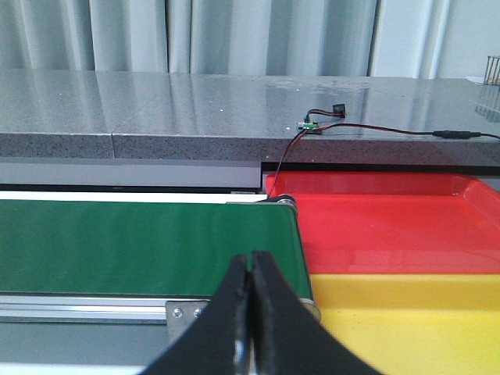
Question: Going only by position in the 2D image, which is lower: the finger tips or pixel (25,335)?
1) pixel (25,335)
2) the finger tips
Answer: 1)

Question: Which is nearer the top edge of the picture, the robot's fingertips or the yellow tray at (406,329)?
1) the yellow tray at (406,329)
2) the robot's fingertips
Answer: 2)

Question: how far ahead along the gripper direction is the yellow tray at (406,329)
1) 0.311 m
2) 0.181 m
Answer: 2)

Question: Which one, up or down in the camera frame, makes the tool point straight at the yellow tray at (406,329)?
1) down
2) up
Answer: 1)

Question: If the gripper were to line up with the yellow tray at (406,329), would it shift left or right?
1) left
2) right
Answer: 2)

